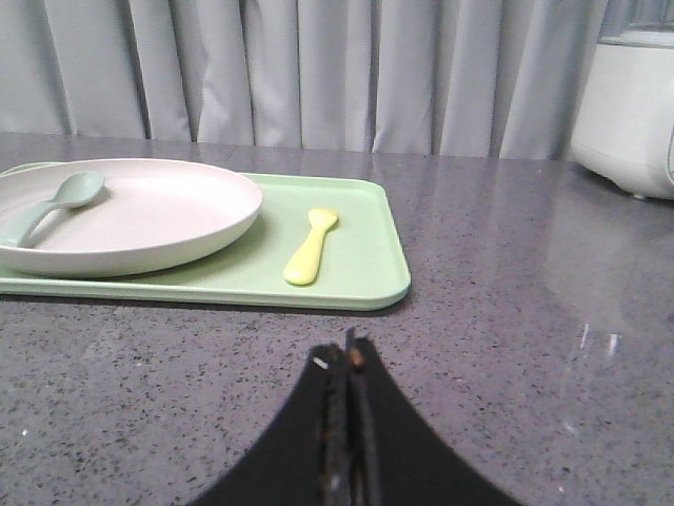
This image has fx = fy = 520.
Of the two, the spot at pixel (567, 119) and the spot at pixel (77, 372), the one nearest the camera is the spot at pixel (77, 372).
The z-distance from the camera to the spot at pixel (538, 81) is 71.1 centimeters.
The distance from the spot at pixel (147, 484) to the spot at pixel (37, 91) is 69.4 centimeters.
